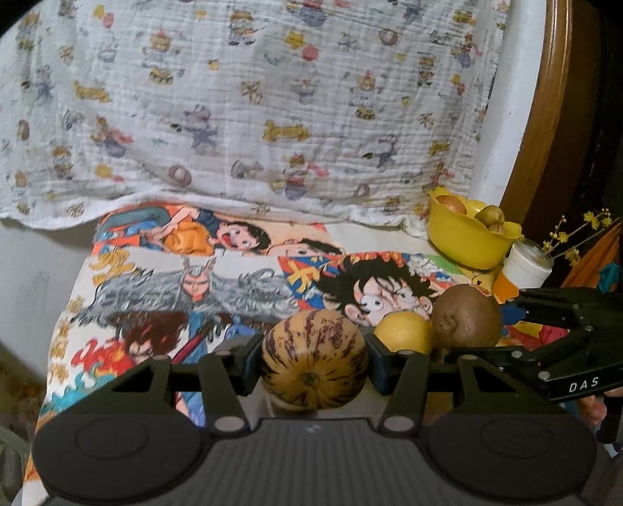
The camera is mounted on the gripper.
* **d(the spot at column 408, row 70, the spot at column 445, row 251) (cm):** 33.4
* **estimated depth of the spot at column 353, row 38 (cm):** 33.1
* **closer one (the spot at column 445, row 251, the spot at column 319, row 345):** spot at column 319, row 345
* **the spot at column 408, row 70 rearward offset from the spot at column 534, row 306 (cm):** 19.4
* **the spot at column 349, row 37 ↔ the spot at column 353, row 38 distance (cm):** 0.7
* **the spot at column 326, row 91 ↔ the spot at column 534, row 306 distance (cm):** 38.8
